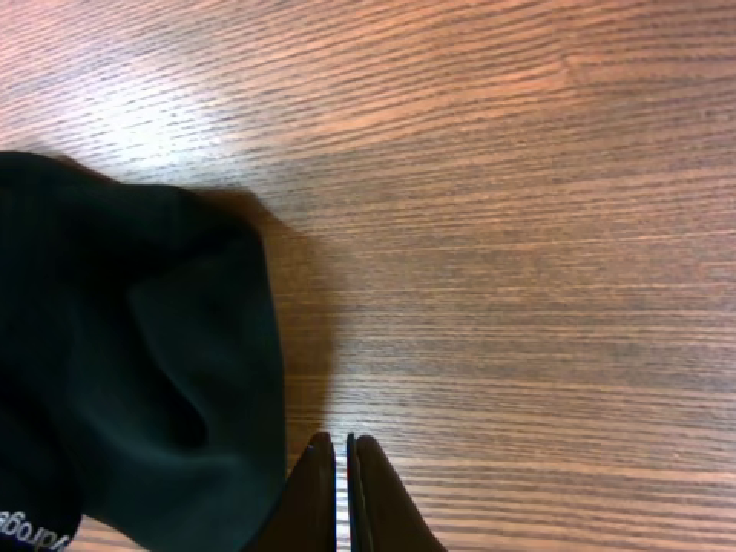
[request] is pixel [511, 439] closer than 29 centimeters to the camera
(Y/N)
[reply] Y
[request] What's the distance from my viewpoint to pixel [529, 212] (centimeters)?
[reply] 16.1 centimeters
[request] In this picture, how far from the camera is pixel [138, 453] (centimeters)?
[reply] 17.4 centimeters
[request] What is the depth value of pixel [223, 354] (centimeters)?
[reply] 17.8 centimeters
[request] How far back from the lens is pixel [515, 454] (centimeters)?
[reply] 17.7 centimeters
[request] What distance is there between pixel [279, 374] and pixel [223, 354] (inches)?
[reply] 0.9 inches
